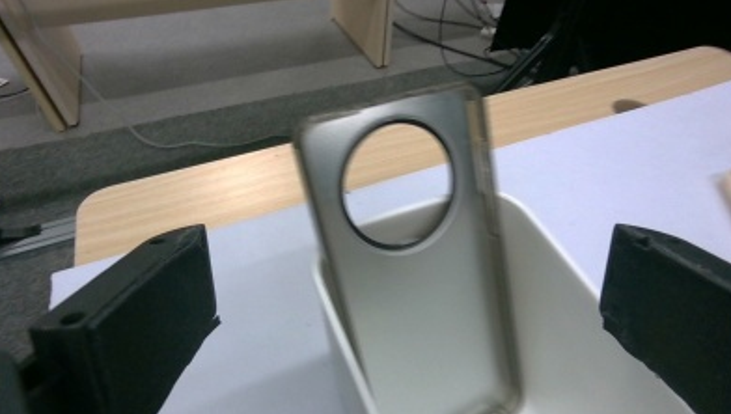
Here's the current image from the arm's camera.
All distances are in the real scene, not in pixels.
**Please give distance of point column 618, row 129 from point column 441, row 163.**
about 17.7 cm

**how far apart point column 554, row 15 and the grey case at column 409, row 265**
about 150.1 cm

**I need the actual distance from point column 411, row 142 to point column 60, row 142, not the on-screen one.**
about 148.1 cm

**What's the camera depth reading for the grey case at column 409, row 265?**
about 17.1 cm

